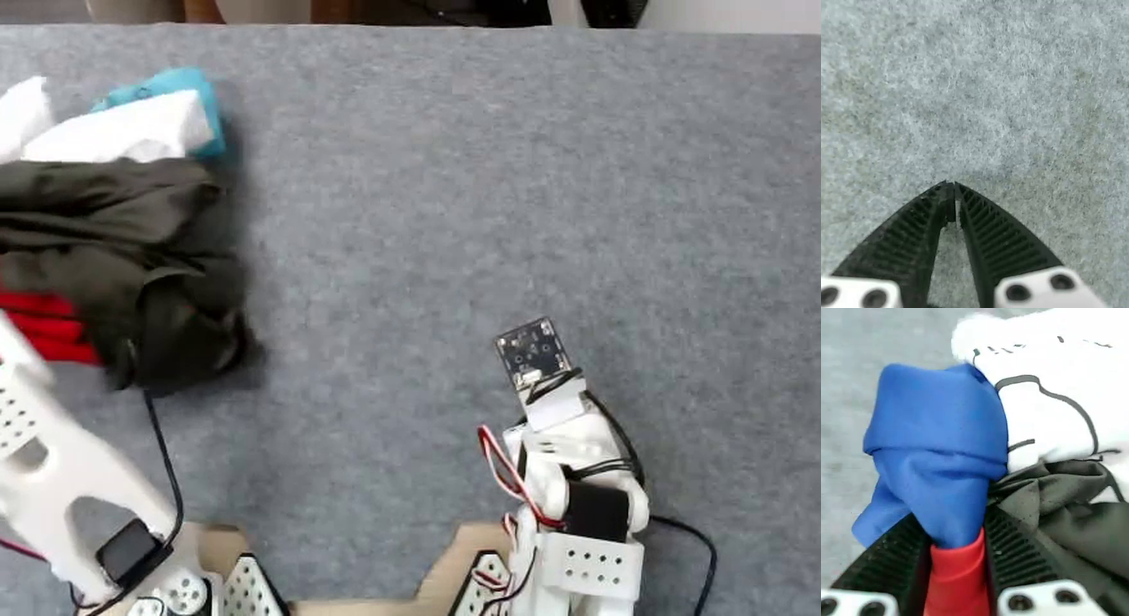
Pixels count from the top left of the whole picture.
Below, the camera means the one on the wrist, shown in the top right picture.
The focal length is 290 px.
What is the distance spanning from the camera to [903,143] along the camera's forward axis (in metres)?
0.159

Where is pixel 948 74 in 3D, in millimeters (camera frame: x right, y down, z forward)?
(-14, -44, 162)

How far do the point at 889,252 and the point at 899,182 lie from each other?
0.063 metres

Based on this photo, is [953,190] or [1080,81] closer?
[953,190]

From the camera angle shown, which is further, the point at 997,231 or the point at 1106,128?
the point at 1106,128

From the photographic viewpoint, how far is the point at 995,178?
0.157m

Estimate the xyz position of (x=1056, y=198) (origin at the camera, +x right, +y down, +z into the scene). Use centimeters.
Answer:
(4.4, 2.4, 15.7)

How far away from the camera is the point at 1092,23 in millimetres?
175

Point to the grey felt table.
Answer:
(1046, 90)

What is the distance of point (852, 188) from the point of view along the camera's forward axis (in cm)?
14.4

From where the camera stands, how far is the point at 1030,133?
0.552 feet

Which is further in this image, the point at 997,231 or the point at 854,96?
the point at 854,96

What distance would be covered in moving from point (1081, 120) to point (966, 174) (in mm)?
76

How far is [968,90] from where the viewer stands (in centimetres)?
16.3

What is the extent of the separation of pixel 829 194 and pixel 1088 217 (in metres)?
0.134

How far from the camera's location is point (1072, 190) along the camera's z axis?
0.158m

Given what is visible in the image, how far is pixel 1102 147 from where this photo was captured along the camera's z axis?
0.568ft

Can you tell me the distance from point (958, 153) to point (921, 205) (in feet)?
0.175
